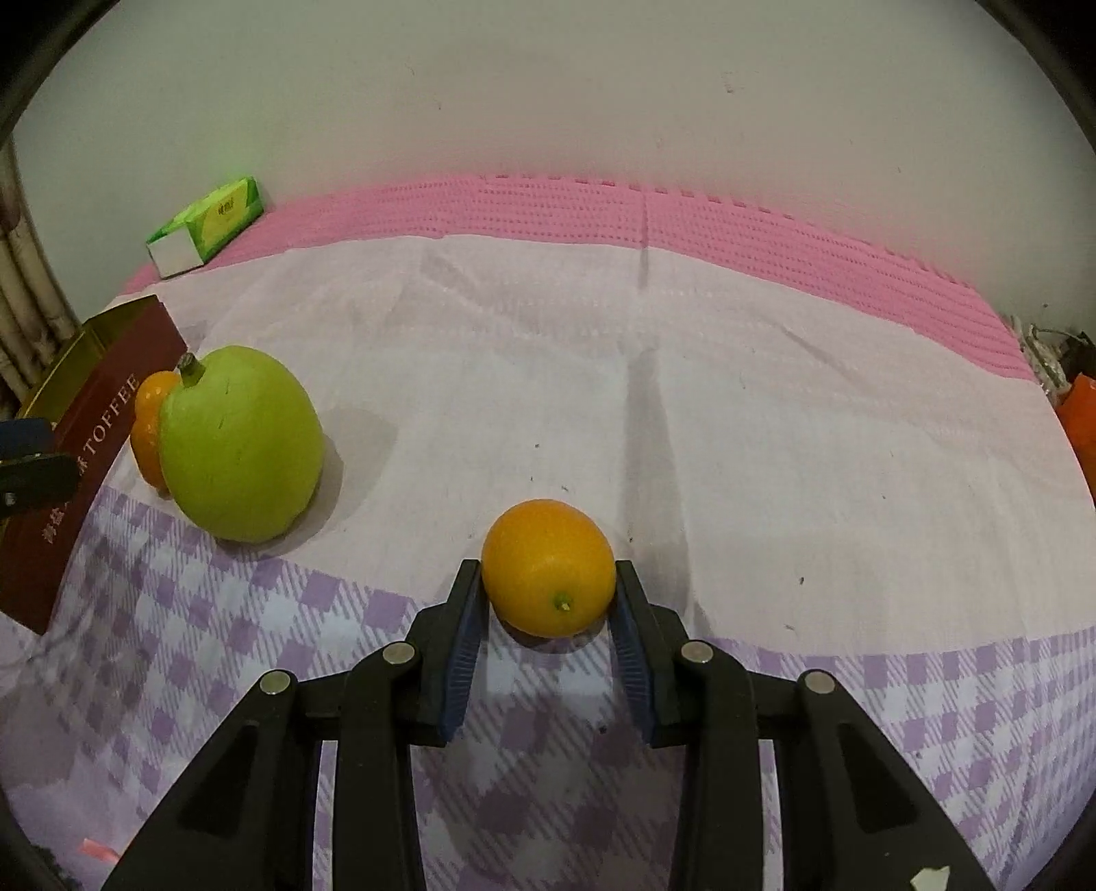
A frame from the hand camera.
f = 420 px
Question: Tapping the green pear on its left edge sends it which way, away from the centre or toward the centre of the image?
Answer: Toward the centre

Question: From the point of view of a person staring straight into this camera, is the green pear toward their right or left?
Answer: Right

